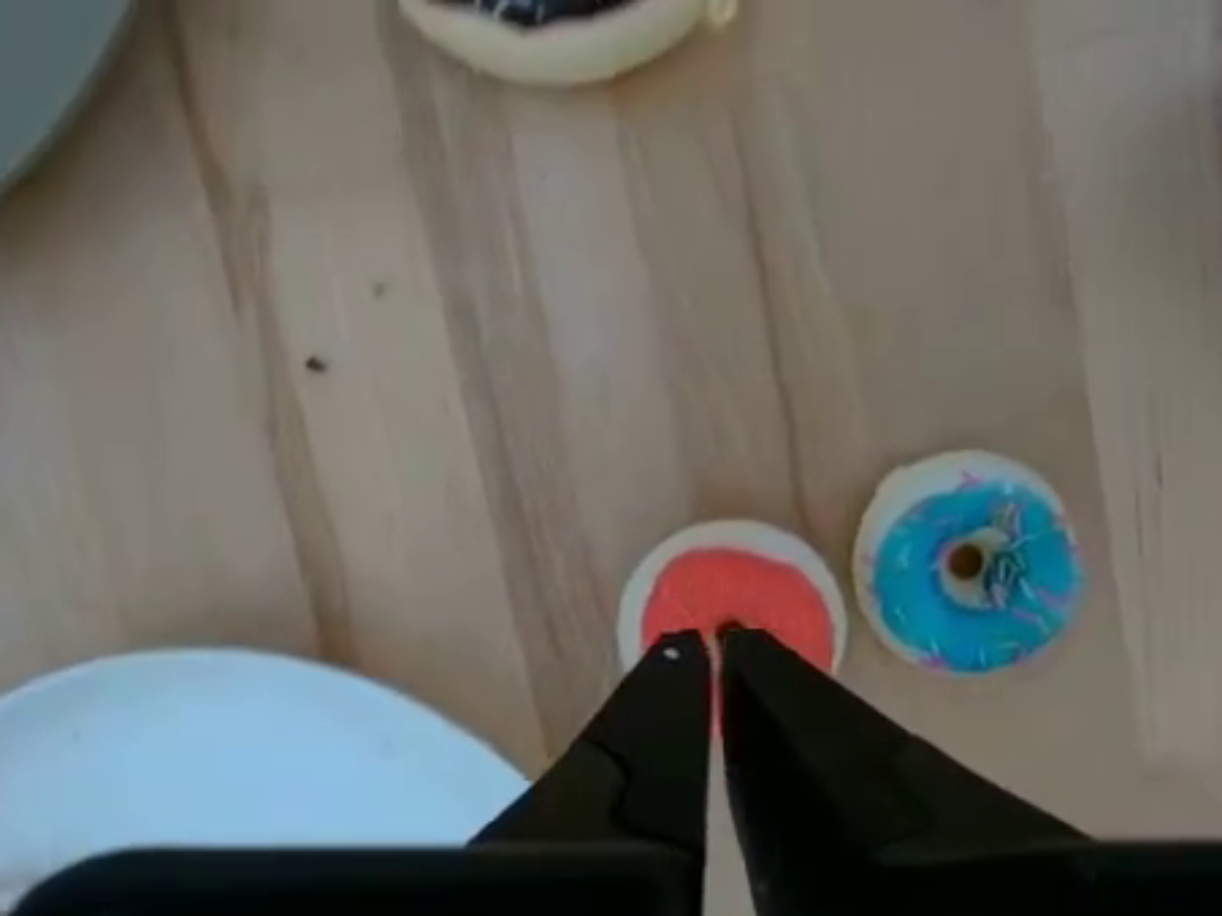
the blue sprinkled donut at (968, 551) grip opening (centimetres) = 5
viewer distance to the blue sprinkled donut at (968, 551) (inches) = 7
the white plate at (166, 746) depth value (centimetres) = 21
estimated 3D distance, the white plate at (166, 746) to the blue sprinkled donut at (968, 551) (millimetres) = 189
